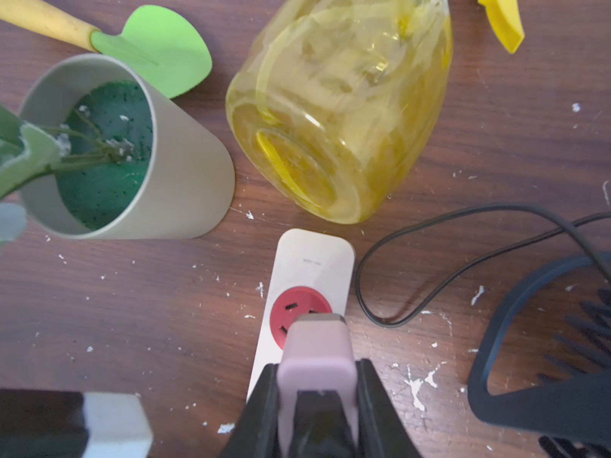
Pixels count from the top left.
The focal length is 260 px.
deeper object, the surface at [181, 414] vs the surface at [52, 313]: the surface at [52, 313]
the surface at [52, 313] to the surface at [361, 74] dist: 28.9 centimetres
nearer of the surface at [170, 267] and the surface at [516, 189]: the surface at [516, 189]
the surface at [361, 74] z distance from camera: 9.1 centimetres
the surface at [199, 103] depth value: 19.9 centimetres
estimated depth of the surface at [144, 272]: 20.2 centimetres
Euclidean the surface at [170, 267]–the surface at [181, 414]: 10.1 centimetres
